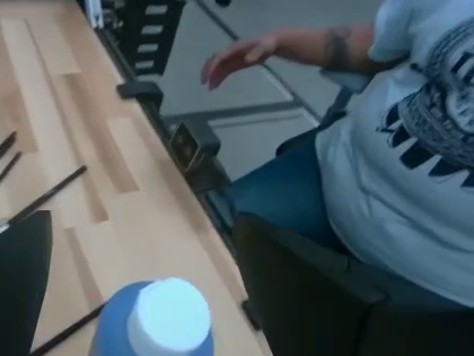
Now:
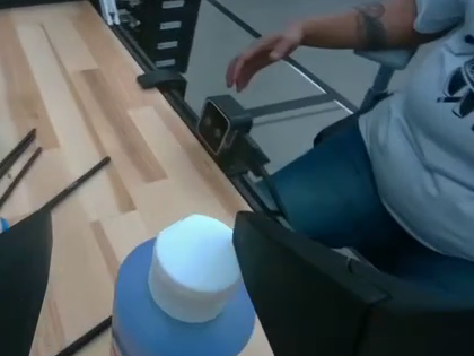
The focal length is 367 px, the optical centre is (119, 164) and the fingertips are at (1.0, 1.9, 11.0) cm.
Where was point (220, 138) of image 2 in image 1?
[190, 157]
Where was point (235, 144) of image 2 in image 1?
[203, 164]
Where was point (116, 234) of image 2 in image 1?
[89, 242]
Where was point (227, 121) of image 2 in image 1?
[197, 144]
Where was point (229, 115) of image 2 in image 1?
[200, 139]
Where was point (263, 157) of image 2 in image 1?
[226, 179]
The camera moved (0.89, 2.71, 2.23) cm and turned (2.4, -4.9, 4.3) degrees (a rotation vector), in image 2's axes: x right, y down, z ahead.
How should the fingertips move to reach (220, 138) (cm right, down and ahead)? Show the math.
Match in image 1: (190, 157)
Lens distortion: small
With the camera's turn undone = (190, 157) rotated by (-2.4, 4.9, -4.3) degrees = (223, 166)
Parallax in y = 166 - 138 = 28 px
Pixels from centre = 166 - 164 = 2 px
Depth = (focal length * move down - pixels from centre * move ahead) / parallax = (367 * 2.71 - 2 * 2.23) / 28 = (994.57 - 4.46) / 28 = 990.11 / 28 = 35.4 cm
Right of the camera = (x - centre x) * depth / focal length = (220 - 119) * 35.4 / 367 = 9.7 cm
Down from the camera = (y - centre y) * depth / focal length = (138 - 164) * 35.4 / 367 = -2.5 cm
From the fingertips = (right, down, depth) - fingertips = (9.7, -2.5, 35.4) - (1.0, 1.9, 11.0) = (8.7, -4.4, 24.4) cm
Would the fingertips close on that exact spot? no
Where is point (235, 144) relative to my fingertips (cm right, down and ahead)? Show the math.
Match in image 1: (203, 164)
Lens distortion: small
With the camera's turn undone = (203, 164) rotated by (-2.4, 4.9, -4.3) degrees = (237, 172)
Parallax in y = 172 - 144 = 28 px
Pixels from centre = 172 - 164 = 8 px
Depth = (focal length * move down - pixels from centre * move ahead) / parallax = (367 * 2.71 - 8 * 2.23) / 28 = (994.57 - 17.84) / 28 = 976.73 / 28 = 34.9 cm
Right of the camera = (x - centre x) * depth / focal length = (235 - 119) * 34.9 / 367 = 11.0 cm
Down from the camera = (y - centre y) * depth / focal length = (144 - 164) * 34.9 / 367 = -1.9 cm
From the fingertips = (right, down, depth) - fingertips = (11.0, -1.9, 34.9) - (1.0, 1.9, 11.0) = (10.0, -3.8, 23.9) cm
Would the fingertips close on that exact spot? no
